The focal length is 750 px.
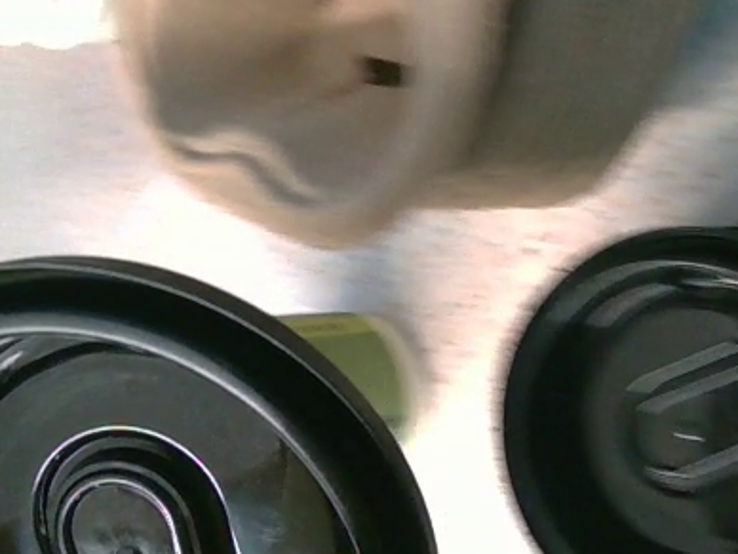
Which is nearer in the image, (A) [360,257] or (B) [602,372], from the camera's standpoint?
(B) [602,372]

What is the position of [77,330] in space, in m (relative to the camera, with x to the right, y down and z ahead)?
(-0.033, 0.006, 0.084)

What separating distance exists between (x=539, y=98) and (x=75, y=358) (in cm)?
9.0

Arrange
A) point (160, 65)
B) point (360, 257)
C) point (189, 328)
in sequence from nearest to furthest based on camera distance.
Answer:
point (189, 328), point (160, 65), point (360, 257)

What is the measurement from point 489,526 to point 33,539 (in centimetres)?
19.5

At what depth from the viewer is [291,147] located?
0.147 metres

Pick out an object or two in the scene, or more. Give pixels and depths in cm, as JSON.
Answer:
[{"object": "black lid", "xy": [6, 427], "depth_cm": 10.8}]

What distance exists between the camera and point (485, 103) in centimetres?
12.8

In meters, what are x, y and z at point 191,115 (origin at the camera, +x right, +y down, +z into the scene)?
(-0.040, -0.036, 0.171)

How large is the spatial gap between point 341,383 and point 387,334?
205 millimetres

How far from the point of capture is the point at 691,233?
0.159 meters

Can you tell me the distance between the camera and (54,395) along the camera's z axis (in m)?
0.106

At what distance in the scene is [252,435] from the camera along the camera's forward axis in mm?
103

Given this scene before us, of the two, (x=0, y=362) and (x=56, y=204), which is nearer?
(x=0, y=362)

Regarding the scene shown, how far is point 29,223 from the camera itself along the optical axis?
56.9 centimetres

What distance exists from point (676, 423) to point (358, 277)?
6.40 inches

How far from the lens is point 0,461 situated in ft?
0.359

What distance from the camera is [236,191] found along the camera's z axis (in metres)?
0.152
